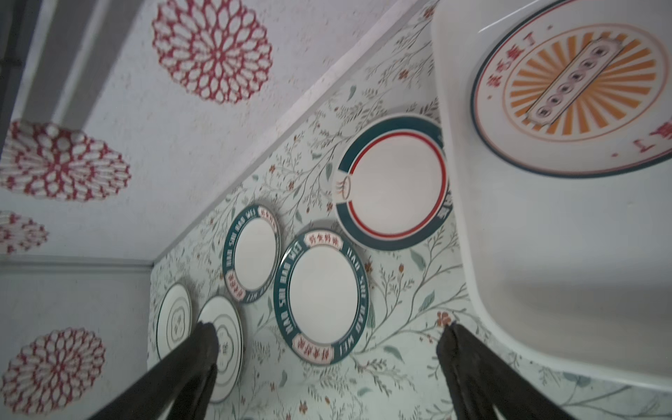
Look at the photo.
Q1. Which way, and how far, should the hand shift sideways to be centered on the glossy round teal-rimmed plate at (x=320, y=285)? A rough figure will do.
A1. left by 2cm

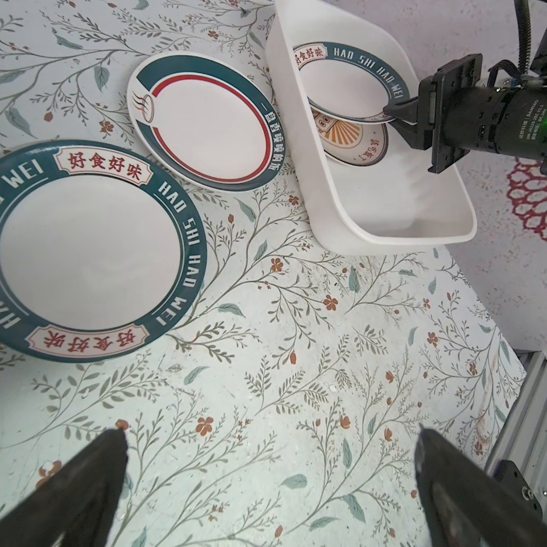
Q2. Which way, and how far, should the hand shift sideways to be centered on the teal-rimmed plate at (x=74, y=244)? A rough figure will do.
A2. left by 16cm

